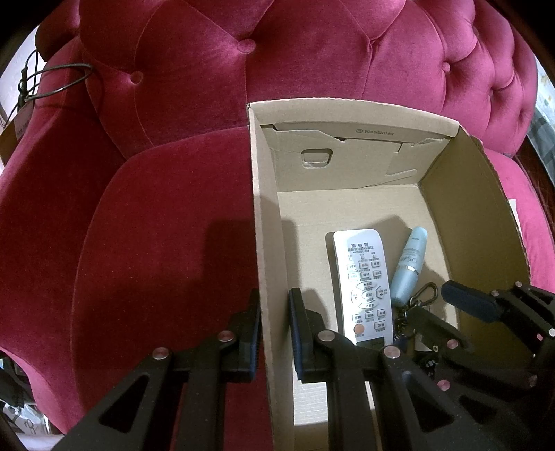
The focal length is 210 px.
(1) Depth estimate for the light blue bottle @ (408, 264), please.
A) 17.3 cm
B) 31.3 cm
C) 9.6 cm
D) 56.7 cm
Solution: A)
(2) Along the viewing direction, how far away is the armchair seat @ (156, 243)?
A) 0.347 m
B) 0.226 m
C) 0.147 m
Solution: B)
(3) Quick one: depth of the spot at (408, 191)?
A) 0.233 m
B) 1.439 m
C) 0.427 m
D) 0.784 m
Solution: A)
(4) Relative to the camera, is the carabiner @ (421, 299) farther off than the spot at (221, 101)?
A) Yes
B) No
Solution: B)
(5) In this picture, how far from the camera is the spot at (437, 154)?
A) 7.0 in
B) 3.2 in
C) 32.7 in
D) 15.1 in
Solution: A)
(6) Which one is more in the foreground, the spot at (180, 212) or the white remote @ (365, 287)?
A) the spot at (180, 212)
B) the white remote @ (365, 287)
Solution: B)
